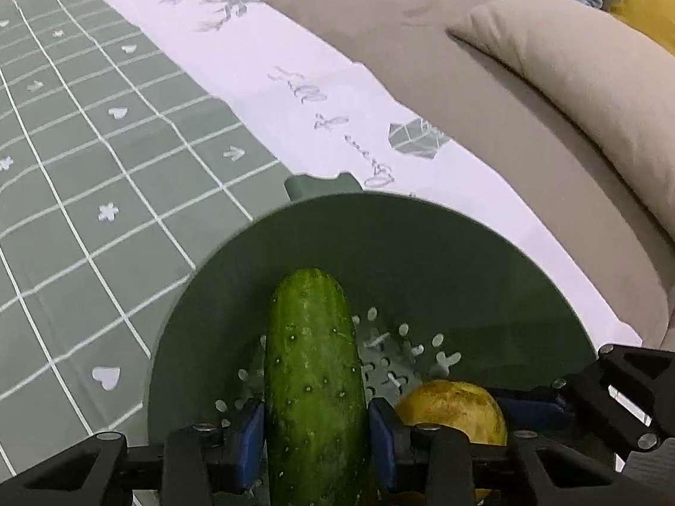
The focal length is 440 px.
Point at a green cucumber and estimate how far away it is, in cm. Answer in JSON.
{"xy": [317, 431], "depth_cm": 13.5}
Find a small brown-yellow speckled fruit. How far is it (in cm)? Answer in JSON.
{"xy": [465, 406], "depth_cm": 17.7}
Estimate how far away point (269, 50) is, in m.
0.37
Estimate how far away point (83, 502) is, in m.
0.06
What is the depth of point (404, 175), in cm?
32.2
